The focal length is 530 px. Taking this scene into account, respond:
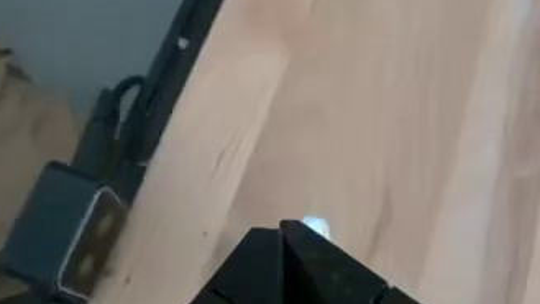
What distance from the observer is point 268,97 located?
0.277 m

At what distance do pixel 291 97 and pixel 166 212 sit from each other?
0.284 ft

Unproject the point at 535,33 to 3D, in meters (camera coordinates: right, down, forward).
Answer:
(0.145, -0.065, 0.306)

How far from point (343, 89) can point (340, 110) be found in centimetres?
1.2

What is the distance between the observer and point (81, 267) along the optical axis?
20.4 cm

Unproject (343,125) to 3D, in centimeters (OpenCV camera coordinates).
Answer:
(3.7, -1.3, 27.5)

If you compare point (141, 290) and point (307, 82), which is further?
point (307, 82)

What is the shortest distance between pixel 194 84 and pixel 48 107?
1.036 ft

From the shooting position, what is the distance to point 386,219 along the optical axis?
0.261m

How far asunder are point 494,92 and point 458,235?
3.20 inches

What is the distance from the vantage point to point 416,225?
0.856 feet

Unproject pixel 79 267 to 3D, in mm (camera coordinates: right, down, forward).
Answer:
(-74, 45, 202)

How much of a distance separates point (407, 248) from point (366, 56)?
0.337ft

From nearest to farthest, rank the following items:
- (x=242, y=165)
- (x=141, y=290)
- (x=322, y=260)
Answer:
(x=322, y=260)
(x=141, y=290)
(x=242, y=165)

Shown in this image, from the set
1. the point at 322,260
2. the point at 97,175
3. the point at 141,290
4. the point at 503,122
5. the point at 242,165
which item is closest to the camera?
the point at 322,260

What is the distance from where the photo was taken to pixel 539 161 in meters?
0.279

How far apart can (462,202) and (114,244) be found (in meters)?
0.166

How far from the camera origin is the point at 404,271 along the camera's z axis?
253mm

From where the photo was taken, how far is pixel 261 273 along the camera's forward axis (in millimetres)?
81

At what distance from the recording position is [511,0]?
1.023 feet

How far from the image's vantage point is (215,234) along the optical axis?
0.250 metres

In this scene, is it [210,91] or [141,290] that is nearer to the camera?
[141,290]

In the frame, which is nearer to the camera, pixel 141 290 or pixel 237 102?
pixel 141 290
